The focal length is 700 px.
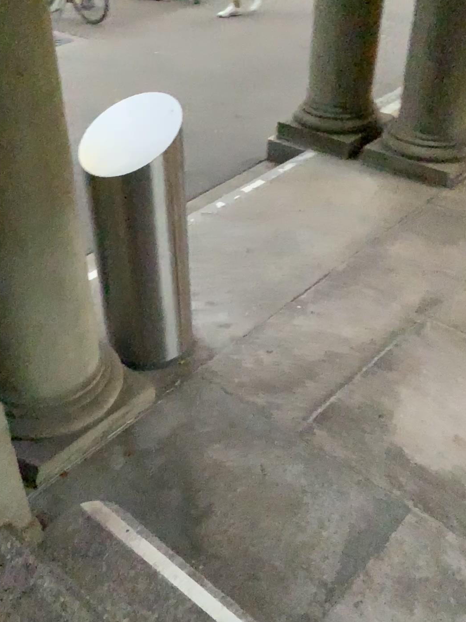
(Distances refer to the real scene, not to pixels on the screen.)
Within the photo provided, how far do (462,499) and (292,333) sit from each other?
3.40 ft

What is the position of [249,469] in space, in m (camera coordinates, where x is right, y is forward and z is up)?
(0.06, 2.52, -0.56)

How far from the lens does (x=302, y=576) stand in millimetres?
2178

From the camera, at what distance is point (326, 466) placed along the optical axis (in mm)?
2543

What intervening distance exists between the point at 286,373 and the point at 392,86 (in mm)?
2193

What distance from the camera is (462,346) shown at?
308 centimetres

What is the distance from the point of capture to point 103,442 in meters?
2.59

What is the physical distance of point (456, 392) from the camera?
2.85 m

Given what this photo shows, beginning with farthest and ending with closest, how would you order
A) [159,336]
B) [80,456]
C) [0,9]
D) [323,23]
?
[323,23] → [159,336] → [80,456] → [0,9]

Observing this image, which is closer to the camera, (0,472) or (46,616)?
(46,616)

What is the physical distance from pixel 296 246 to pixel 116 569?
216 cm

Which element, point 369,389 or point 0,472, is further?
point 369,389

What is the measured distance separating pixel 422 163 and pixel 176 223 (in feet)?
7.36

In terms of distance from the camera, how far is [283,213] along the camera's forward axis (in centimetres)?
404

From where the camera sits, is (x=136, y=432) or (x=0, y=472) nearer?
(x=0, y=472)

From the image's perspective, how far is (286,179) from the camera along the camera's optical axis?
4.38 meters

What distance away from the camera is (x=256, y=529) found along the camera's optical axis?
2315 mm

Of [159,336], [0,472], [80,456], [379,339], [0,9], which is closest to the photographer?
[0,9]

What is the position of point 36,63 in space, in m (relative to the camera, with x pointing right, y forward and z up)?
(-0.53, 1.87, 0.67)

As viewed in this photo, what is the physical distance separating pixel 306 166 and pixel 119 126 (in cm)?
222

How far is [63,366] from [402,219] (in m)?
2.30

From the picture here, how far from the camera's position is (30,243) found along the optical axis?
212cm

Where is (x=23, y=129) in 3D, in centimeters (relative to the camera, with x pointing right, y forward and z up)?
(-58, 192, 50)
